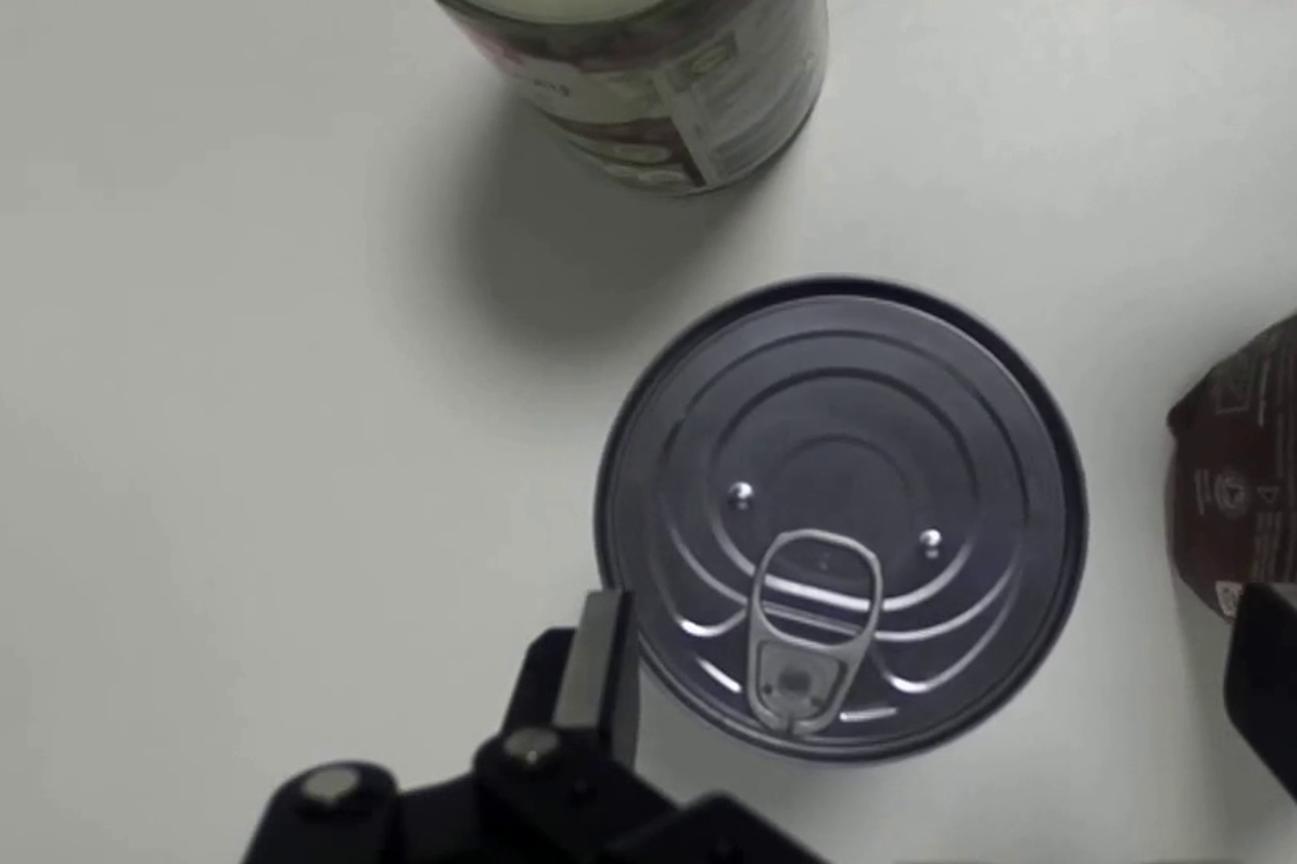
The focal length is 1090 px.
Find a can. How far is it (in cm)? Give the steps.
Location: (844, 444)
Edge pixels: (732, 303), (956, 736)
Span in pixels = √((956 - 732)² + (736 - 303)²) = 488 px
Physical span ≈ 7.4 cm
Distance from the camera = focal length · physical span / span in pixels = 1090 · 7.4 / 488 = 16.5 cm
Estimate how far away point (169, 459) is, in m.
0.289
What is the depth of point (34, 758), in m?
0.297
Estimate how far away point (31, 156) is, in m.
0.290
